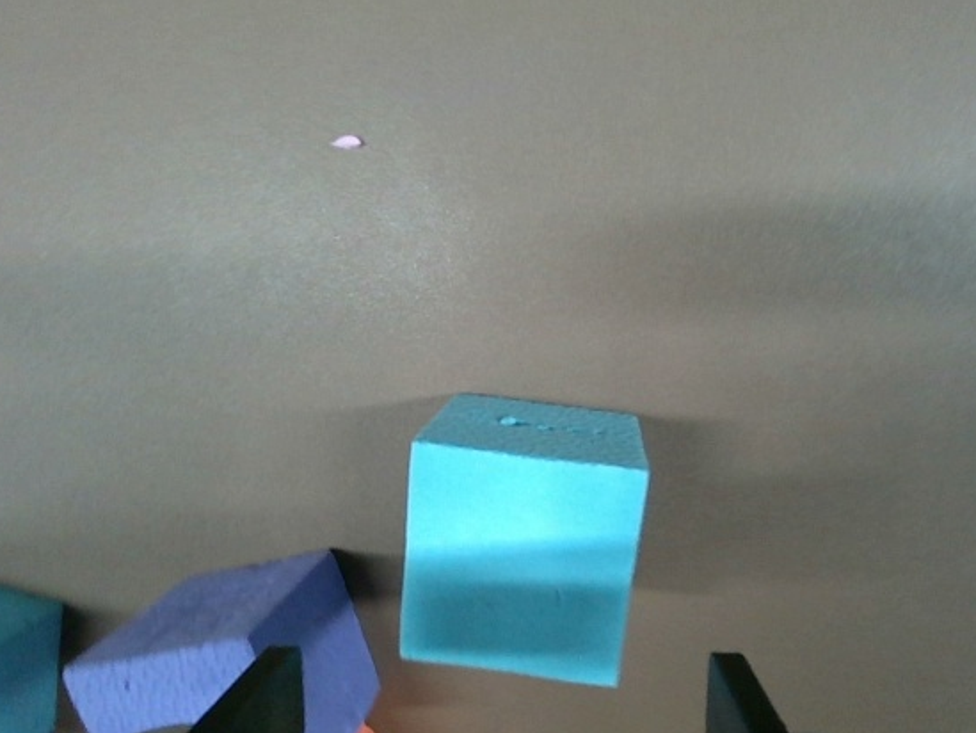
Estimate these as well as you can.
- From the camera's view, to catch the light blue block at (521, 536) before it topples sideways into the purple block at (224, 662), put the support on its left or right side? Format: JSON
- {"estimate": "left"}
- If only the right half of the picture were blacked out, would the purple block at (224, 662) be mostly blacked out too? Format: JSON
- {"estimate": "no"}
